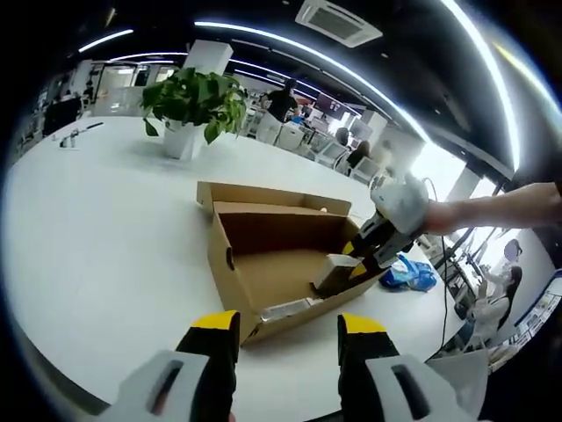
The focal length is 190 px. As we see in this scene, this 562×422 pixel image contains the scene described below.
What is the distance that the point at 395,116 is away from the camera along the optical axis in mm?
3861

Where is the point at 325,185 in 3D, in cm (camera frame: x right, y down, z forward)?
(16.9, -20.2, 83.4)

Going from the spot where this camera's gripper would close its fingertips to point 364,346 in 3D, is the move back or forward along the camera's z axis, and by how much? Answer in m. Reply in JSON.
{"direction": "back", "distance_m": 0.056}

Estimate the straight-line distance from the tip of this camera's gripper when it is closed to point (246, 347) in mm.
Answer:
131

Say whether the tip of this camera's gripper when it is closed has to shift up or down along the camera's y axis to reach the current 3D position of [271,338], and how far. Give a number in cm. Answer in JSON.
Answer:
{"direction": "down", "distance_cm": 9.7}

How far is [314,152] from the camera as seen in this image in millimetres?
2618

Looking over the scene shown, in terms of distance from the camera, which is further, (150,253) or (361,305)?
(361,305)

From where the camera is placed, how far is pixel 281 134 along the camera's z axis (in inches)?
107.54

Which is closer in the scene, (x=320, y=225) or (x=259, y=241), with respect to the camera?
(x=259, y=241)

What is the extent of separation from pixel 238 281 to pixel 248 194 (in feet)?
0.885

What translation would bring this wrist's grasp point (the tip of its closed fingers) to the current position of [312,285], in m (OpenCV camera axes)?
(0.044, 0.051, 0.197)

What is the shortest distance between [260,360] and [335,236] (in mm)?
311

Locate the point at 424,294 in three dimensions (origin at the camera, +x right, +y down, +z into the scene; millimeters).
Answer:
(462, 223, 478)

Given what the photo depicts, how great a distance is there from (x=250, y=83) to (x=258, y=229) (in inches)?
257.28

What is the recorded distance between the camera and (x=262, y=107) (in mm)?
2365

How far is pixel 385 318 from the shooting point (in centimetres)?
32.6

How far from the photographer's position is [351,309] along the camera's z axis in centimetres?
31.5

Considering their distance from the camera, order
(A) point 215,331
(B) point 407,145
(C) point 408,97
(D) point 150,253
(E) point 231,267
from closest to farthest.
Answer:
(A) point 215,331
(E) point 231,267
(D) point 150,253
(C) point 408,97
(B) point 407,145

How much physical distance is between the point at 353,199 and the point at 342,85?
500.2cm

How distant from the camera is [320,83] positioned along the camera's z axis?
171.97 inches

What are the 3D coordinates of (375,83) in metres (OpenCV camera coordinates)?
(1.959, -3.278, 2.893)

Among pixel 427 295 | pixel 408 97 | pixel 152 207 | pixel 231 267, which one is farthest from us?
pixel 408 97

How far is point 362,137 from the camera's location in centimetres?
328.2

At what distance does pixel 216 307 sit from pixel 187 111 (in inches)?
18.06

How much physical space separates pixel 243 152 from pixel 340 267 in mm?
658

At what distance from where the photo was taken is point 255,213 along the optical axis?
269 mm
